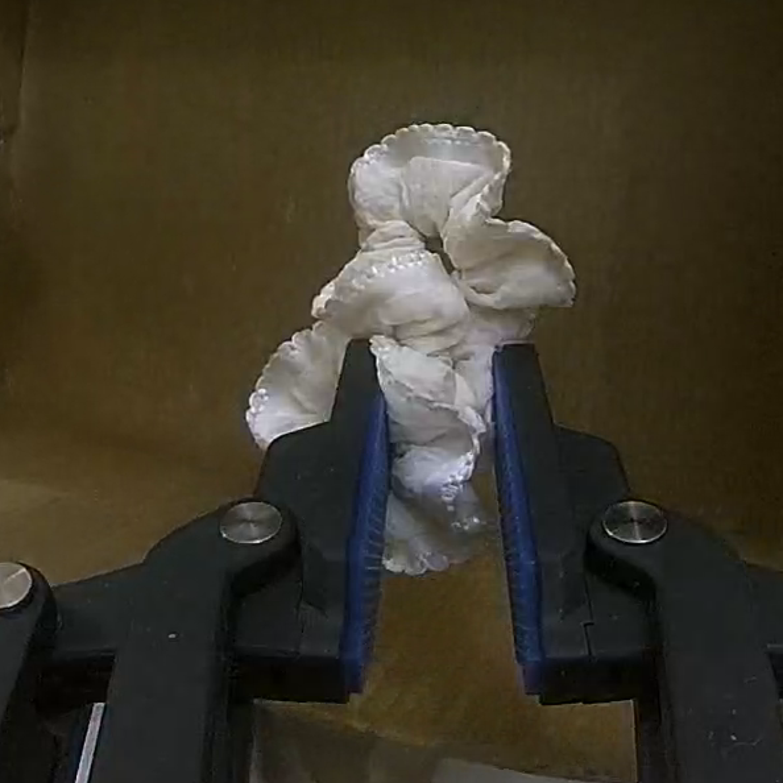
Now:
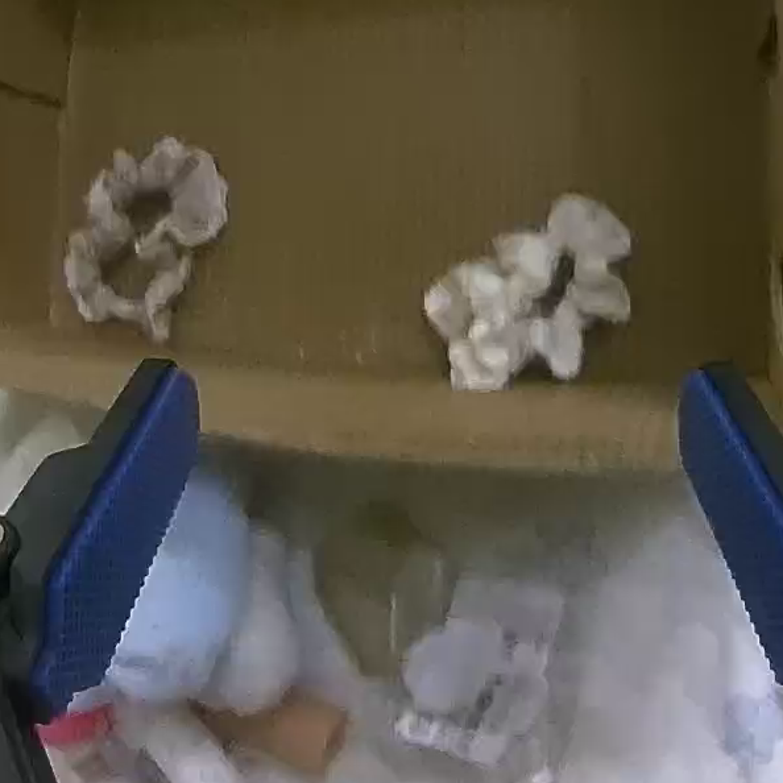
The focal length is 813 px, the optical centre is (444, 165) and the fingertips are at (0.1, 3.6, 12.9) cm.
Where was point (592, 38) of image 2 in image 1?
[642, 115]
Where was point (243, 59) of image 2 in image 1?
[216, 95]
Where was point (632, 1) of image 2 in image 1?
[703, 71]
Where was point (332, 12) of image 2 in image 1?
[326, 45]
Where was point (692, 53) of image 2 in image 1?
[777, 147]
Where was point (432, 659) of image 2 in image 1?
out of view
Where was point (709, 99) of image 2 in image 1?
out of view
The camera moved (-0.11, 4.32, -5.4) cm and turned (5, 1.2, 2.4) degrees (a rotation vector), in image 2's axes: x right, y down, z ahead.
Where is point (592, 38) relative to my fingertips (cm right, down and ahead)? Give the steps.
Same point in image 1: (642, 115)
Lens distortion: small
Corrected for the turn = (642, 115) rotated by (-5, -1.2, -2.4) degrees = (623, 178)
Parallax in y = 178 − 38 = 140 px
Pixels from centre = 178 − 165 = 13 px
Depth = (focal length × move down − pixels from centre × move ahead) ÷ parallax = (813 × 4.32 − 13 × (-5.4)) ÷ 140 = (3512.16 − (-70.2)) ÷ 140 = 3582.36 ÷ 140 = 25.6 cm
Right of the camera = (x − centre x) × depth ÷ focal length = (592 − 444) × 25.6 ÷ 813 = 4.7 cm
Down from the camera = (y − centre y) × depth ÷ focal length = (38 − 165) × 25.6 ÷ 813 = -4.0 cm
From the fingertips = (right, down, depth) − fingertips = (4.7, -4.0, 25.6) − (0.1, 3.6, 12.9) = (4.6, -7.6, 12.7) cm
Between the fingers? no
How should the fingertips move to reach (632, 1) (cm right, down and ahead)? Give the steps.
Same point in image 1: (703, 71)
Lens distortion: small
Corrected for the turn = (703, 71) rotated by (-5, -1.2, -2.4) degrees = (680, 132)
Parallax in y = 132 − 1 = 131 px
Pixels from centre = 132 − 165 = -33 px
Depth = (focal length × move down − pixels from centre × move ahead) ÷ parallax = (813 × 4.32 − (-33) × (-5.4)) ÷ 131 = (3512.16 − 178.2) ÷ 131 = 3333.96 ÷ 131 = 25.5 cm
Right of the camera ≈ 6.1 cm
Down from the camera ≈ -5.3 cm
From the fingertips = (right, down, depth) − fingertips = (6.1, -5.3, 25.5) − (0.1, 3.6, 12.9) = (6.0, -8.9, 12.6) cm
Between the fingers? no
